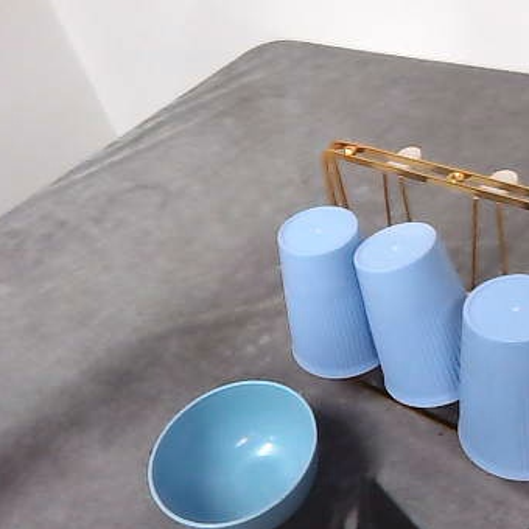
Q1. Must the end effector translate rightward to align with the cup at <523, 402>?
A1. yes

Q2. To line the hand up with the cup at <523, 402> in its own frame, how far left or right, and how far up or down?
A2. right by 9.9 centimetres and down by 10.6 centimetres

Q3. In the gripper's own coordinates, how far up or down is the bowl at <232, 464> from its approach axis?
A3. down by 21.4 centimetres

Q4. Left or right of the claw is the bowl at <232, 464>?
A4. left

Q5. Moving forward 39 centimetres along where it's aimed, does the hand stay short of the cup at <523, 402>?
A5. no

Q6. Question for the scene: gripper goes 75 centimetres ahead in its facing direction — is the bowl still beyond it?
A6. no

